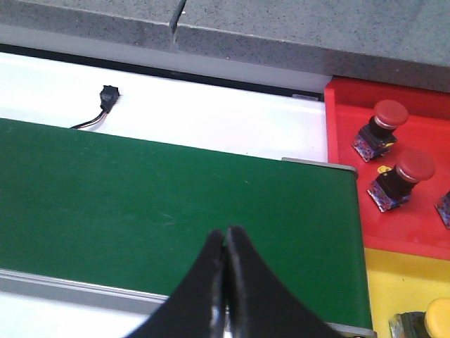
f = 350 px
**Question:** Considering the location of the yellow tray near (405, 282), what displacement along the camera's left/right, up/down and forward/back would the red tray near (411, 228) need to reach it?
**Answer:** left: 2.5 cm; down: 4.8 cm; back: 3.5 cm

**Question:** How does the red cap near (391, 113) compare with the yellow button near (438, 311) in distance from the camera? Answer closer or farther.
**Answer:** farther

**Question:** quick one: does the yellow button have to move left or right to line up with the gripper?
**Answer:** left

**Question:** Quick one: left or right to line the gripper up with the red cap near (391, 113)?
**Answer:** right

